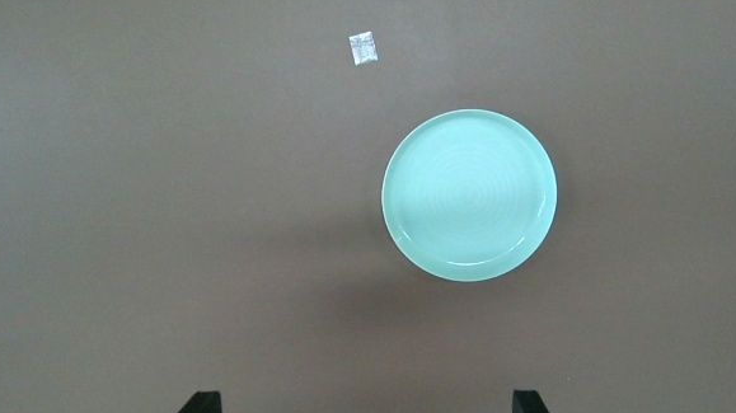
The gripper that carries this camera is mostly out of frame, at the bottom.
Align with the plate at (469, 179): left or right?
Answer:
right
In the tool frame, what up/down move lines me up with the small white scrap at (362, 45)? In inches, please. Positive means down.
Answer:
-8.2
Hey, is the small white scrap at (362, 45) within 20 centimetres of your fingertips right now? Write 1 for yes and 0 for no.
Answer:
0
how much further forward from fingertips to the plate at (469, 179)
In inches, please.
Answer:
14.7
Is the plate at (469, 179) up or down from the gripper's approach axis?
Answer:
up
